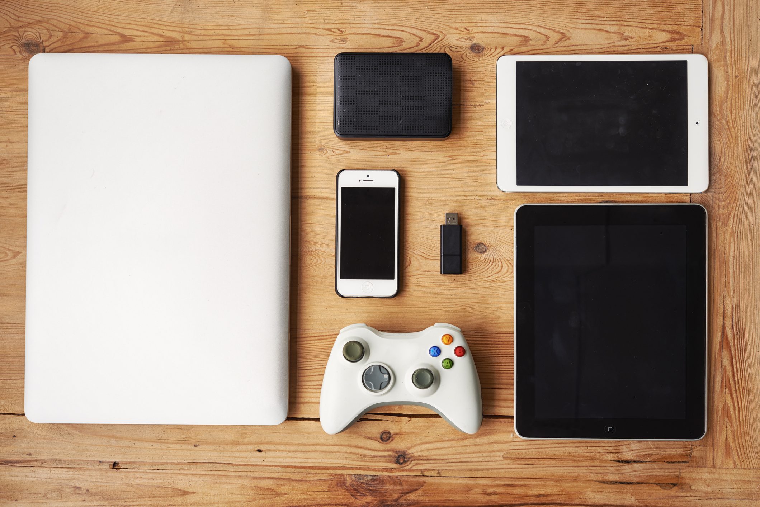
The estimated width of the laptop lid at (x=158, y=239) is 10in.
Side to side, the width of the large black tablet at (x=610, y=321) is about 7in.
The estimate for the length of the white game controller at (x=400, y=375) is 6in.
